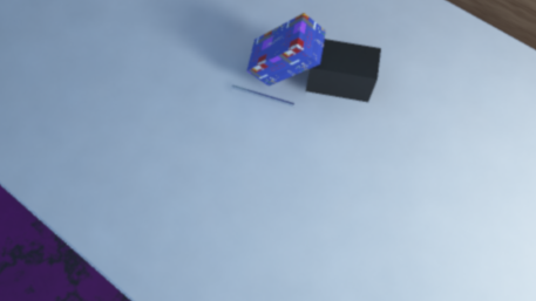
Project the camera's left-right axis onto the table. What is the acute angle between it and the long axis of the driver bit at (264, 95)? 18°.
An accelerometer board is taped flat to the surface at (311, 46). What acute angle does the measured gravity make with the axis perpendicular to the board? 41°.
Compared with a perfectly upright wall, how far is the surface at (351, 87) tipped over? 0°.
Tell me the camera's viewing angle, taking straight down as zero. 26°.
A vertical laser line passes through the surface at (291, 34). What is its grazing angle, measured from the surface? 41°.
